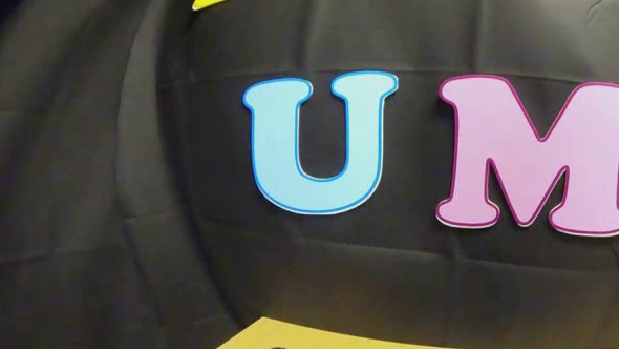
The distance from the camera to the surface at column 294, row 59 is 708 millimetres.
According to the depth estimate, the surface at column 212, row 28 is 830 millimetres from the camera.
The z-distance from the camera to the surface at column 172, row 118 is 908 millimetres.
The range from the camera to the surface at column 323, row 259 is 716 millimetres.
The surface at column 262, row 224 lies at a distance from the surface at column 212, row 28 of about 604 millimetres.
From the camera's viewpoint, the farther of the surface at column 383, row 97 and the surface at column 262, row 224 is the surface at column 262, row 224.
